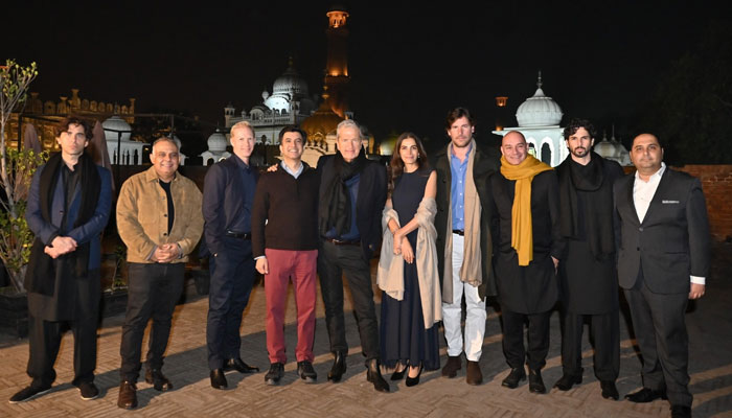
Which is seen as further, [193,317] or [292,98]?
[292,98]

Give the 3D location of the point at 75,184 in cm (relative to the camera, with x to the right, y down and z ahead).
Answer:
(-232, -20, 414)

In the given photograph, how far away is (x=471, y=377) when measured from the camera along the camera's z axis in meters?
4.57

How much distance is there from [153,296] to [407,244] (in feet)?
7.06

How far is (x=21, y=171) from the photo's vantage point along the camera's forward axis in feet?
20.6

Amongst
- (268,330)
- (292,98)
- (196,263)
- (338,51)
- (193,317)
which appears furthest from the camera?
(292,98)

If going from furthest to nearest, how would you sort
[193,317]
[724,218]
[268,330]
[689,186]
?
[724,218]
[193,317]
[268,330]
[689,186]

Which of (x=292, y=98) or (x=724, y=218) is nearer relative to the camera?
(x=724, y=218)

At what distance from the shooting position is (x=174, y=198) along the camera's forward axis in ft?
14.4

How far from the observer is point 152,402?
4.11 meters

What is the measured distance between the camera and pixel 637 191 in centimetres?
417

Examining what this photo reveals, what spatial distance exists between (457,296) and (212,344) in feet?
7.26

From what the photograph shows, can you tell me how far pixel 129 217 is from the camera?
4.22m

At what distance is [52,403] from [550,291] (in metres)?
4.11

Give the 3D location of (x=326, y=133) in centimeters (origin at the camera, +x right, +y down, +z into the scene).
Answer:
(-415, -802, 5469)

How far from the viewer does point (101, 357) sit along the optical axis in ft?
16.9

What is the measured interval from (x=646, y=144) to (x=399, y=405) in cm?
283

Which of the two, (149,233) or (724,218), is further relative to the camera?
(724,218)

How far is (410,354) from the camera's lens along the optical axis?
14.9ft

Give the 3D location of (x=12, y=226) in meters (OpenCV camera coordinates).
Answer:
(-4.18, 0.20, 6.10)

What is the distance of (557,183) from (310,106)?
73568mm

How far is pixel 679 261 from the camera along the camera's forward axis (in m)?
3.91

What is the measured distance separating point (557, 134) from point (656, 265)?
29.5m
